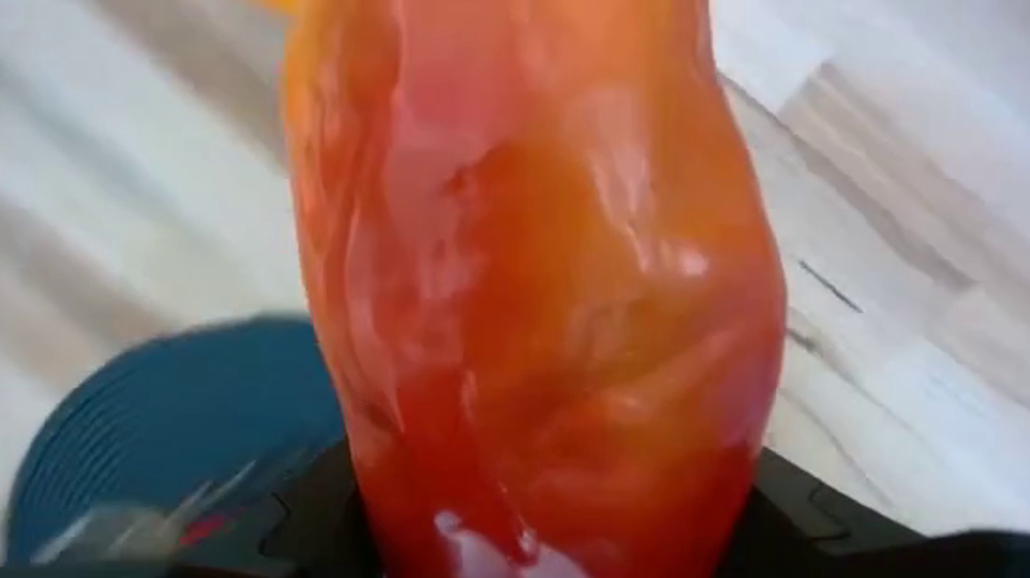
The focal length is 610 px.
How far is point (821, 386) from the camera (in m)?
0.22
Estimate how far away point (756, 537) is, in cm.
6.8
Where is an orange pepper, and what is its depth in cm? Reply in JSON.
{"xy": [545, 278], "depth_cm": 6.1}
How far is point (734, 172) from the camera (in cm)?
6.5
